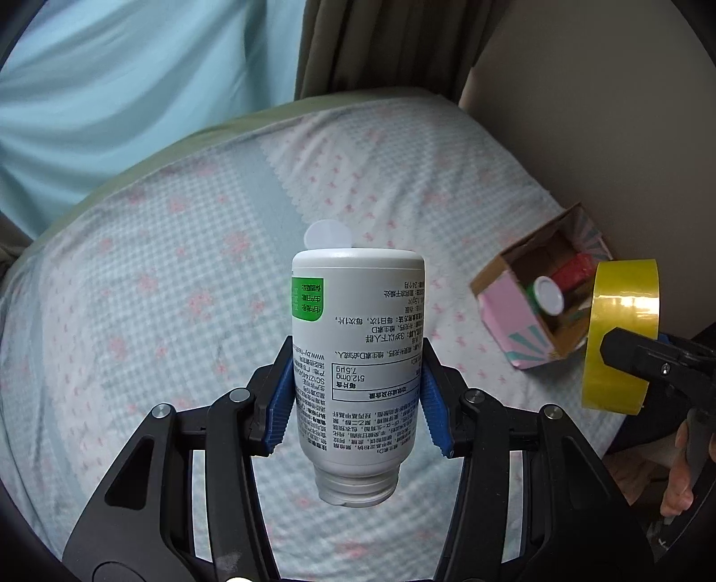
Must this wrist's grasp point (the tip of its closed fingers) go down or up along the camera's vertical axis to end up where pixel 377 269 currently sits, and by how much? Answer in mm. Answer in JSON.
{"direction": "up", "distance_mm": 36}

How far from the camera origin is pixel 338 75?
0.624 metres

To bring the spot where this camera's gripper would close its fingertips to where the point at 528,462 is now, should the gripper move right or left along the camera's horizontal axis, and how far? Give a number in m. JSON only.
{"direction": "right", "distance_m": 0.055}

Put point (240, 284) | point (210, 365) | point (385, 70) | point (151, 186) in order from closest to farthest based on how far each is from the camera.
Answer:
point (210, 365) → point (240, 284) → point (151, 186) → point (385, 70)

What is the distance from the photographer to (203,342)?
324mm

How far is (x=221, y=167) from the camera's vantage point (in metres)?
0.457

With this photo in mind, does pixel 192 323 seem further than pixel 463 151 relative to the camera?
No

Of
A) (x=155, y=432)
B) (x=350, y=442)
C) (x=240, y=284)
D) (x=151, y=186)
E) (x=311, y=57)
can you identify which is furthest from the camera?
(x=311, y=57)

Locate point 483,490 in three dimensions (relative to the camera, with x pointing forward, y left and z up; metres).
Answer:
(0.044, -0.029, -0.050)

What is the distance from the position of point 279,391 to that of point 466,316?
366mm

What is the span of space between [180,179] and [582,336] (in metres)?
0.737

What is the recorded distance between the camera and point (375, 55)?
610mm

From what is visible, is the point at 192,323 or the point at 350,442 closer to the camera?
the point at 350,442

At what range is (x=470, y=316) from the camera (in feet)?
1.297

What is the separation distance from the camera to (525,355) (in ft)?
1.114

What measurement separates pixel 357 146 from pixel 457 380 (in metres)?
0.532

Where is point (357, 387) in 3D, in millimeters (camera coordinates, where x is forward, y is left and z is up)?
(85, 0, -37)

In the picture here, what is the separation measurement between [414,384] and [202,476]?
347mm

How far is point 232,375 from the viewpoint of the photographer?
1.026 feet

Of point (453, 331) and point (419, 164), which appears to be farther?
point (419, 164)

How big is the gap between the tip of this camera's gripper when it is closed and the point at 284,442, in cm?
24.9

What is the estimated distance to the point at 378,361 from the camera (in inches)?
3.35

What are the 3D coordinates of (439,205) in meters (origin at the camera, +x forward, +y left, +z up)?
(0.479, -0.147, 0.127)

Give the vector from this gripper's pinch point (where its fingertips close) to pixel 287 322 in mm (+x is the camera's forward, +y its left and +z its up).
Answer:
(227, 95, -30)

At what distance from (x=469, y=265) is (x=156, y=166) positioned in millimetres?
649

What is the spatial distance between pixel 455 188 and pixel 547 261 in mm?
237

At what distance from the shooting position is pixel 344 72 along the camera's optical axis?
61.8 centimetres
